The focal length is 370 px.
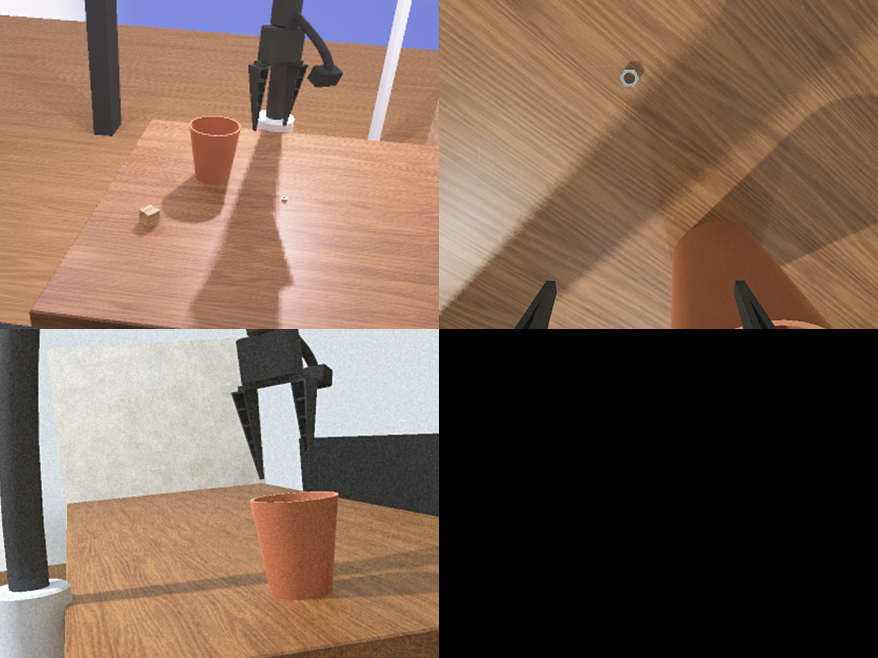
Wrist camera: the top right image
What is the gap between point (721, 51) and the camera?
21.3 cm

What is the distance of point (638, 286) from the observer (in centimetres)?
27.6

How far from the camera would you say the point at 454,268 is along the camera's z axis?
0.840 ft

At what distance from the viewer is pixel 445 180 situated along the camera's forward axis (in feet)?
0.753

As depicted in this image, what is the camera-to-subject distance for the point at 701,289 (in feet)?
0.646

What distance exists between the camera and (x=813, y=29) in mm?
212

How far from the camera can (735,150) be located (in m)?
0.238

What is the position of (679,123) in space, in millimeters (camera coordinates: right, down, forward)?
(13, -25, 228)

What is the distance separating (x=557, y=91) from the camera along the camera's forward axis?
214 mm

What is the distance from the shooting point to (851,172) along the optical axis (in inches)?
9.92
